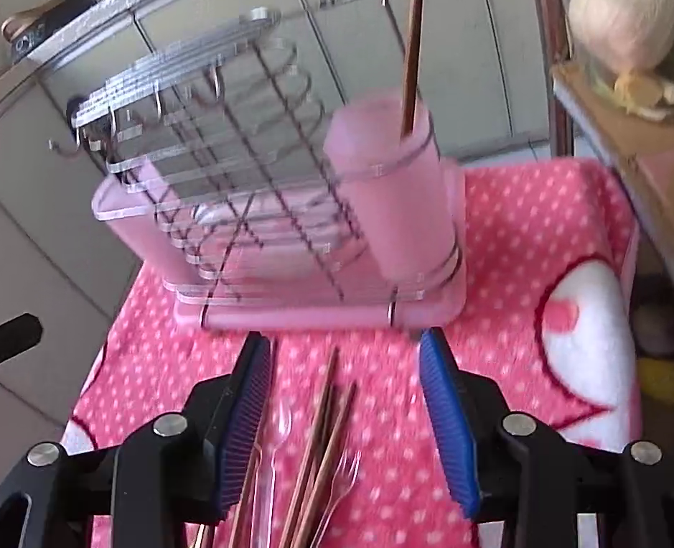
Report the depth value at pixel (423, 180). (Unit: centimeters) Roughly 23.2 centimeters.
Please report the distance between the lens and pixel (4, 425). (Unit: centimeters) Roughly 74.2 centimeters.
which of pixel (469, 236) and pixel (23, 266) does the camera see from farther away Pixel (23, 266).
Say how far pixel (23, 266) is from pixel (326, 509). (Unit: centimeters) Roughly 98.5 centimeters.
Which is nearer to the camera, would you say: pixel (326, 509) or pixel (98, 307)? Pixel (326, 509).
What's the distance from my viewpoint to pixel (197, 543) in centimeters? Roughly 27.2 centimeters.
